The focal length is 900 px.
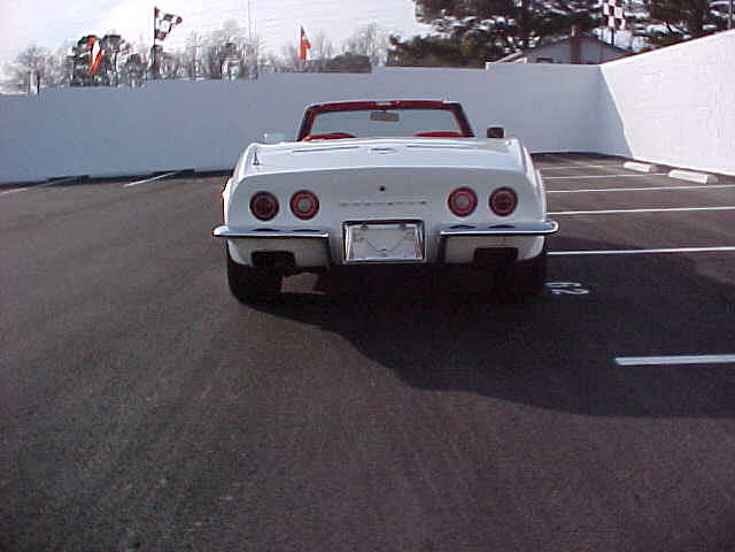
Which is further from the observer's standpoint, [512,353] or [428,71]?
[428,71]

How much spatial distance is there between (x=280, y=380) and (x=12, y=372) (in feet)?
4.55

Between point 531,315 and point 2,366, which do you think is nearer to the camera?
point 2,366

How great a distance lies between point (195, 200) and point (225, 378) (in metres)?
10.2

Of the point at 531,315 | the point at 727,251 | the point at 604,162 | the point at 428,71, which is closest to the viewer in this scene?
the point at 531,315

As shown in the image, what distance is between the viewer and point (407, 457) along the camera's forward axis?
128 inches

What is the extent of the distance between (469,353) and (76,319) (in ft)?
8.42

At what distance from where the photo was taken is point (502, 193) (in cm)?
493

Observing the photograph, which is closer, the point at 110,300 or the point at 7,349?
the point at 7,349

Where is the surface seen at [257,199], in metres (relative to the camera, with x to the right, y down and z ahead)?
(-0.61, -0.42, 4.98)

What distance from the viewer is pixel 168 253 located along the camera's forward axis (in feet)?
27.3

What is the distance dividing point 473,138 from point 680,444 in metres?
3.33

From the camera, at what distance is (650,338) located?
484 cm

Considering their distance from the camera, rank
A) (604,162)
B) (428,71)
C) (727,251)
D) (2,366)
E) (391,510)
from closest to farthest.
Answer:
(391,510), (2,366), (727,251), (604,162), (428,71)

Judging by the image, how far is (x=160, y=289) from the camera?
6.55 metres

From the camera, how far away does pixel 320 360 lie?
4.56m

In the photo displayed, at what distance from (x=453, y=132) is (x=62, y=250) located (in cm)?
429

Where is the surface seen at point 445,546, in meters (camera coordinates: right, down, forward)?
(0.22, 0.77, 2.57)

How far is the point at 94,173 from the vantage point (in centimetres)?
2309

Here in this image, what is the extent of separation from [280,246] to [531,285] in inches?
63.7

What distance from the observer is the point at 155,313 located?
5719 mm

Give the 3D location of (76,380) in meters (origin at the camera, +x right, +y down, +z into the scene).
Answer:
(-1.39, 0.50, 4.30)

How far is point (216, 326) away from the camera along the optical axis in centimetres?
530
